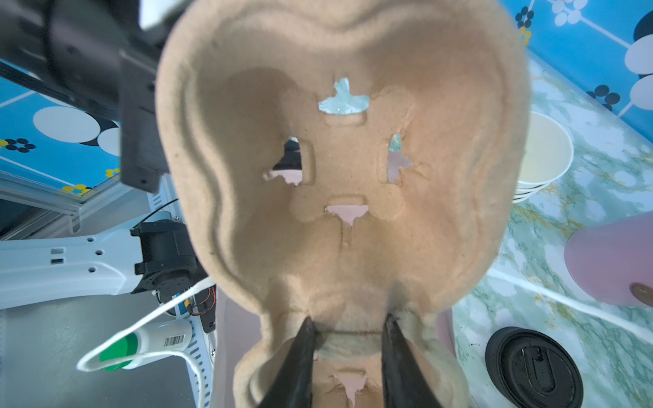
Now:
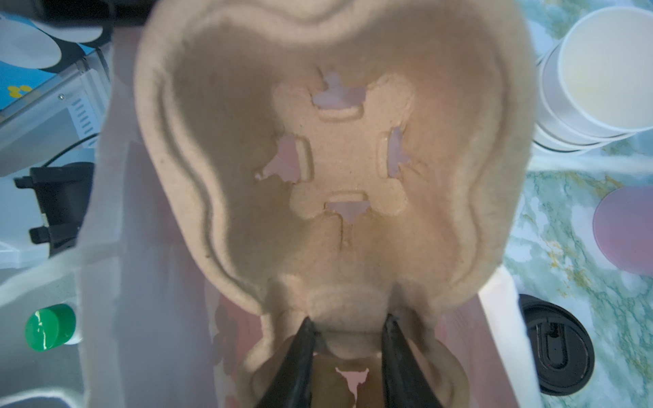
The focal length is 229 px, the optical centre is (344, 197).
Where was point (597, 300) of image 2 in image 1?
[583, 331]
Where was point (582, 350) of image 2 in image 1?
[568, 374]
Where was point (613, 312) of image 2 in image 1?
[602, 343]
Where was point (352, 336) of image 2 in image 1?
moved
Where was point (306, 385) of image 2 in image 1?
on the gripper
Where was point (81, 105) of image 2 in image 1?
hidden
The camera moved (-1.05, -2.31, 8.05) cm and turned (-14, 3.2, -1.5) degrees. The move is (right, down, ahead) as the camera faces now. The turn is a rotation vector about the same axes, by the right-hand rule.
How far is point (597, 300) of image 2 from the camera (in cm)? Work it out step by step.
Match in image 1: (583, 331)
Lens distortion: small, but non-square pixels can throw off triangulation
Estimated depth ≈ 29.0 cm
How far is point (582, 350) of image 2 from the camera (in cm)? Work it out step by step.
Match in image 1: (568, 374)
Lens distortion: small, but non-square pixels can throw off triangulation
Estimated depth ≈ 24.0 cm
